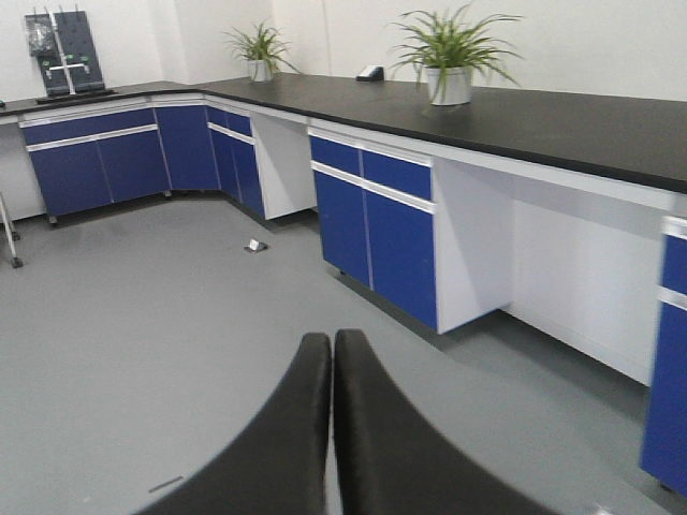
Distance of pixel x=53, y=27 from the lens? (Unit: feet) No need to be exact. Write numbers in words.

Twelve feet.

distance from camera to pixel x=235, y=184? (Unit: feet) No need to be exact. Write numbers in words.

Eleven feet.

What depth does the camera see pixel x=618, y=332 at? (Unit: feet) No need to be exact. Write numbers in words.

Five feet.

